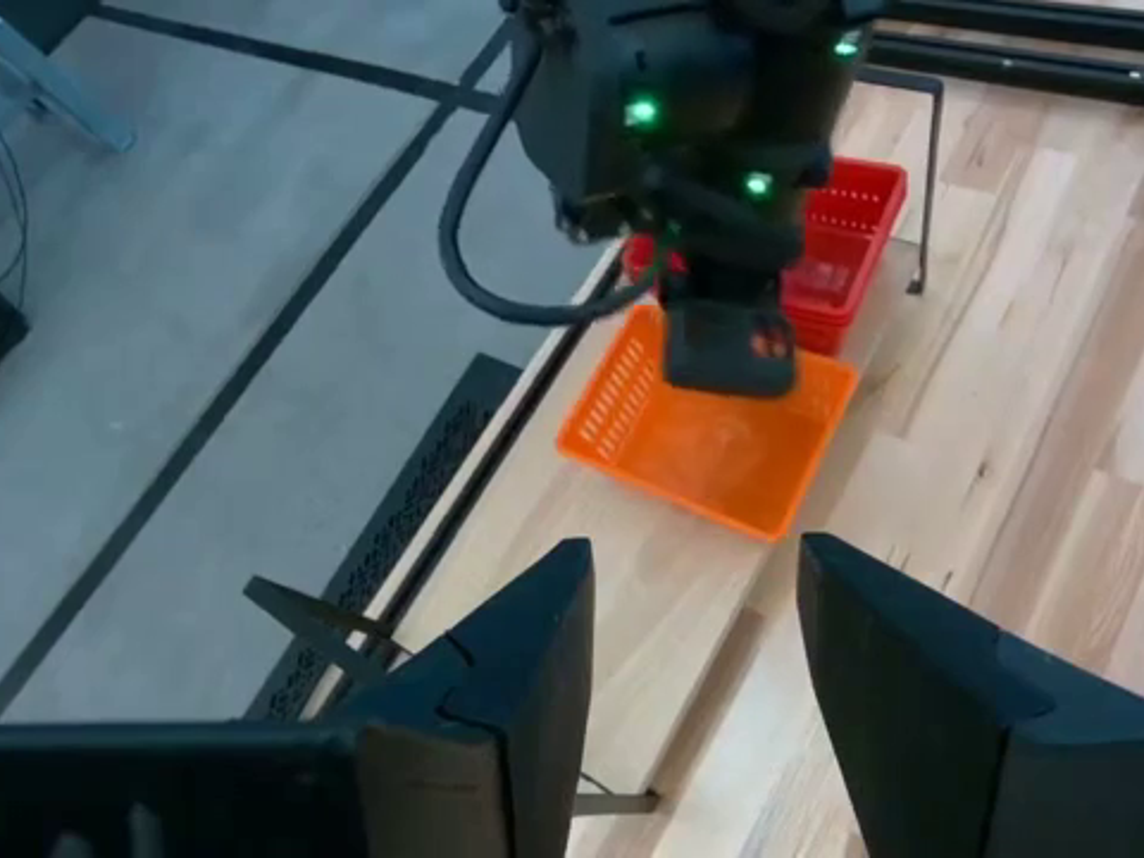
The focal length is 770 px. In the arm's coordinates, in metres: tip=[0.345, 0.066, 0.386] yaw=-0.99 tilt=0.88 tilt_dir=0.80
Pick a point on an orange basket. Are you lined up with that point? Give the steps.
Orange basket: pixel (718, 451)
Spot straight below the gripper: (819, 791)
Gap right in the picture ≈ -0.040 m
Gap up in the picture ≈ 0.202 m
Picture right, in the arm's axes = (cos(yaw), sin(yaw)) = (cos(-0.99), sin(-0.99)) = (0.549, -0.836)
Picture up, in the arm's axes = (-sin(yaw), cos(yaw)) = (0.836, 0.549)
Move = gap right * picture right + gap up * picture up = -0.040 * (0.549, -0.836) + 0.202 * (0.836, 0.549) = (0.147, 0.144) m
Target = tip + move = (0.345, 0.066) + (0.147, 0.144) = (0.492, 0.210) m
Distance to move = sqrt(0.147^2 + 0.144^2) = 0.206 m
Lined up (within 0.02 m)? 0.206 >= 0.02, so no
